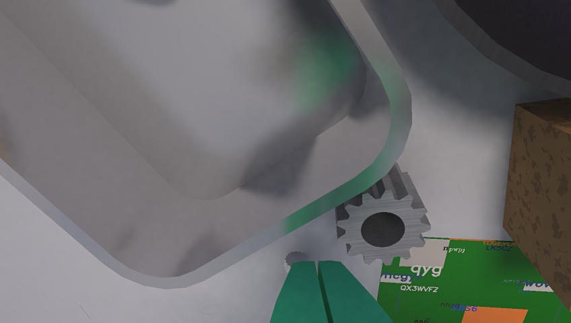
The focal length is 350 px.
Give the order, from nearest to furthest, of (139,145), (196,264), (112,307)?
1. (196,264)
2. (139,145)
3. (112,307)

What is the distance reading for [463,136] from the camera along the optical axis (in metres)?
0.110

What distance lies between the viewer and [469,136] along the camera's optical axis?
0.360ft

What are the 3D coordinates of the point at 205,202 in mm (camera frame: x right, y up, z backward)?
(-28, -14, -123)

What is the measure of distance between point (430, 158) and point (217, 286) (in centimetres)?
9.8

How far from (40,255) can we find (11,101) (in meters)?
0.086

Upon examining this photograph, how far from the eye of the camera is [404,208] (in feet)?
0.321

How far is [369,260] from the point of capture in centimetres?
10.7

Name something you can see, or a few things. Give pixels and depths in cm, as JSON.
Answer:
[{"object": "card", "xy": [467, 285], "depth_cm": 13.4}, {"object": "gear", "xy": [383, 227], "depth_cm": 11.2}]

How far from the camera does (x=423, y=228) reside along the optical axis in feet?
0.328

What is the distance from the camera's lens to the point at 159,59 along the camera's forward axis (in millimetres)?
104

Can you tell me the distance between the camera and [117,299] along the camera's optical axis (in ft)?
0.508

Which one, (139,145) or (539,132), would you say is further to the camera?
(139,145)

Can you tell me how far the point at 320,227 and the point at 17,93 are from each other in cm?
10.0

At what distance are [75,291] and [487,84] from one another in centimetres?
17.9

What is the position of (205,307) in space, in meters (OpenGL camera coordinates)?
(-0.035, -0.064, -0.152)

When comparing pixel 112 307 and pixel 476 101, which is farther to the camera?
pixel 112 307

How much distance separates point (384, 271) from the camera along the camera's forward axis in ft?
0.442
